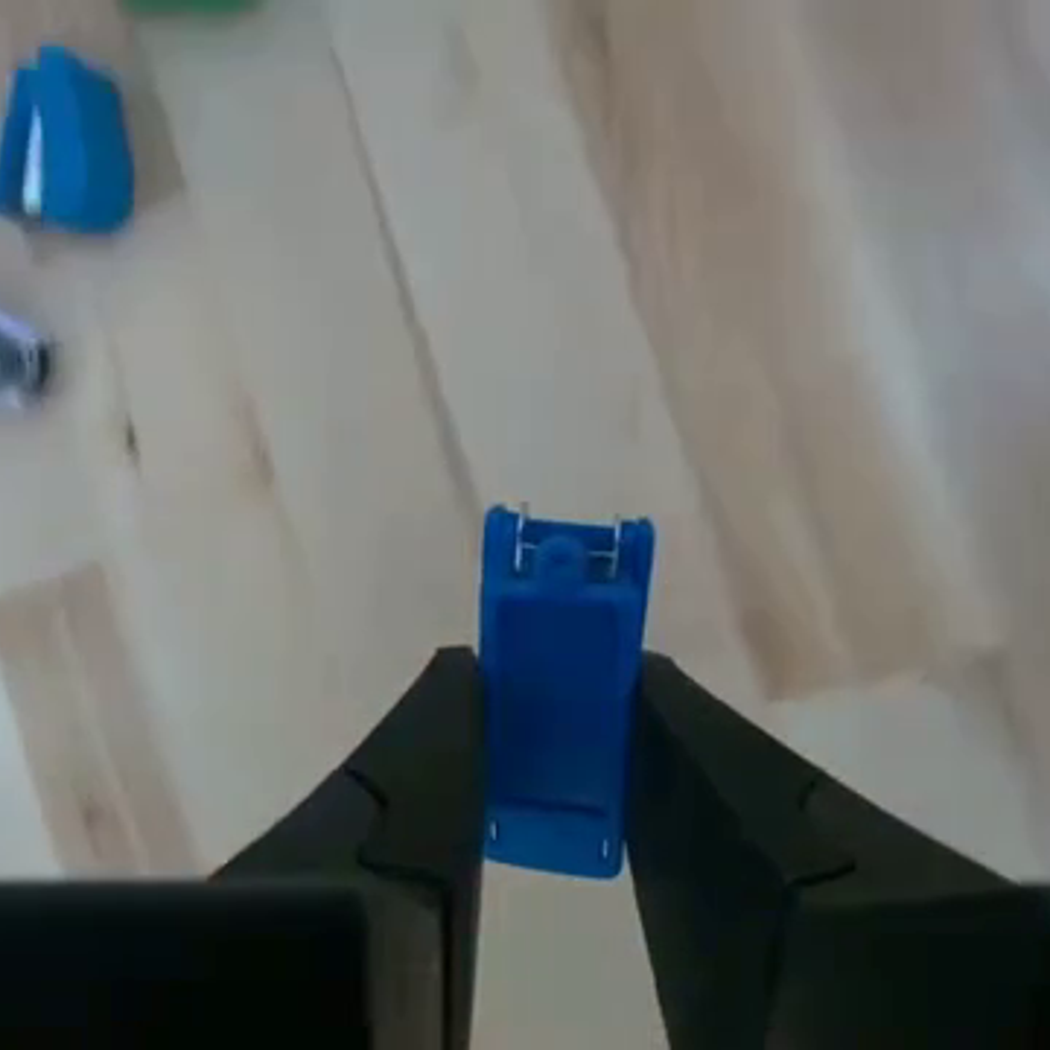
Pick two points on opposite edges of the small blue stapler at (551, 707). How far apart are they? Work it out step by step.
Real span ≈ 3.7 cm
Edges: (536, 867), (570, 522)
Apparent span = sqrt((570 - 536)^2 + (867 - 522)^2) = 347 px
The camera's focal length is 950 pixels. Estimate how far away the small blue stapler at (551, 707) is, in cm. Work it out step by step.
Distance = focal length * real span / apparent span = 950 * 3.7 / 347 = 10.1 cm
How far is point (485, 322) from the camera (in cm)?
20.0
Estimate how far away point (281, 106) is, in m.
0.21
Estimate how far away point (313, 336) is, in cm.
21.1
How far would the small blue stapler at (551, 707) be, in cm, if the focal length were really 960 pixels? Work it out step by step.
Distance = focal length * real span / apparent span = 960 * 3.7 / 347 = 10.2 cm
